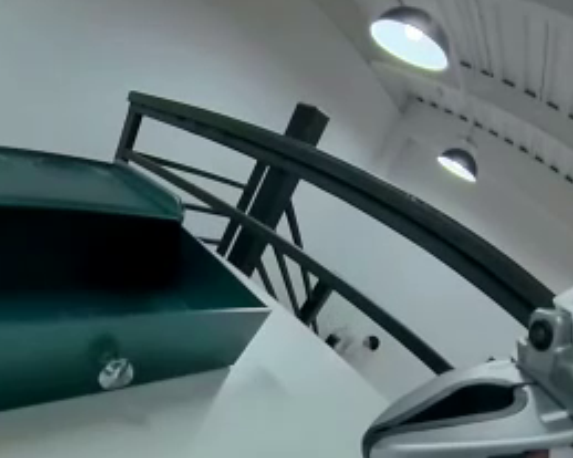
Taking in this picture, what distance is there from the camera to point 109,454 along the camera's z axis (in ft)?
0.38

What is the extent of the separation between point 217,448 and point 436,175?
4.34 m

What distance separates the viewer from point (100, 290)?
232 millimetres

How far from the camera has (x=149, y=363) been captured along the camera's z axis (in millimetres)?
166

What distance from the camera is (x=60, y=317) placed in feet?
0.60

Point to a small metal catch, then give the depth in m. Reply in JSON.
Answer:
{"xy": [113, 372], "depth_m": 0.132}

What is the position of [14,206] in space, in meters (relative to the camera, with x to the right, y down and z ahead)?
(-0.160, -0.027, 0.168)

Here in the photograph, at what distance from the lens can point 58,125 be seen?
70.85 inches

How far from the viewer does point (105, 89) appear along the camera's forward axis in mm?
1939

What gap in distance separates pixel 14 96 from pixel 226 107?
1.46 m

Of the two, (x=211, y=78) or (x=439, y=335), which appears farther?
(x=439, y=335)

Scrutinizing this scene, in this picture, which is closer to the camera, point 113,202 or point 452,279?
point 113,202

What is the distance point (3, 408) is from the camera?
9.9 cm

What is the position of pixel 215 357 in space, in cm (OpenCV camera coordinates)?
(-4.5, 8.6, 21.6)

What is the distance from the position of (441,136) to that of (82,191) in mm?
4457

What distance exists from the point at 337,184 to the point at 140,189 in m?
0.57

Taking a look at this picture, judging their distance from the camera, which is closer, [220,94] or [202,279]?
[202,279]

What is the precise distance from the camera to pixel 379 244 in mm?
3841
